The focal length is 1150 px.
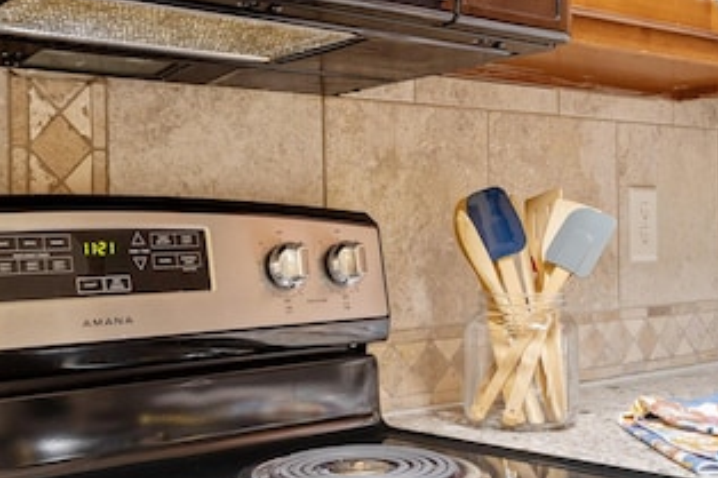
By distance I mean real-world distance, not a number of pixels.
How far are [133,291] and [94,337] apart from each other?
61 mm

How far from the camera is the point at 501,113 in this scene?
5.21 ft

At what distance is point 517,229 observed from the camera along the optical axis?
131 cm

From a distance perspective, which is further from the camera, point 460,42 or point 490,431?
point 490,431

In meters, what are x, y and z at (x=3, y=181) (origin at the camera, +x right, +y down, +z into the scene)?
(-0.34, -0.06, 1.11)

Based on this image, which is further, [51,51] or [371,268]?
[371,268]

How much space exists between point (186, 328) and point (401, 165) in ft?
1.46

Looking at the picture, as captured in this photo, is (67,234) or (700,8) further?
(700,8)

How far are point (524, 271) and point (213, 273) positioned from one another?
37cm

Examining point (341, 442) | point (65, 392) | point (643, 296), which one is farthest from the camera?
point (643, 296)

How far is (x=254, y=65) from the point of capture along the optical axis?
1.17m

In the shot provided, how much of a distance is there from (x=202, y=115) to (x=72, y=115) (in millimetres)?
155

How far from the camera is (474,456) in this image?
45.6 inches

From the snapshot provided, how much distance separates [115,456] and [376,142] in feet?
1.75

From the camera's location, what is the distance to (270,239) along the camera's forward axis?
1195 millimetres

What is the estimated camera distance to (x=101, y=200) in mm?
1091

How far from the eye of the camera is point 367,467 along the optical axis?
3.53ft

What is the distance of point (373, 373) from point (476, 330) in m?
0.13

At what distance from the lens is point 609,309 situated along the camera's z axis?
5.71 feet

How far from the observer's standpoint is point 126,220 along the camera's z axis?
110 cm

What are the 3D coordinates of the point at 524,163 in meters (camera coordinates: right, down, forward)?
(0.23, -0.11, 1.62)

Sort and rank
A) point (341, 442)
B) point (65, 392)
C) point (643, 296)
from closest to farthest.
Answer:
point (65, 392) < point (341, 442) < point (643, 296)

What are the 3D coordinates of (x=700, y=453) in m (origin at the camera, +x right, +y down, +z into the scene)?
(0.34, 0.22, 1.16)
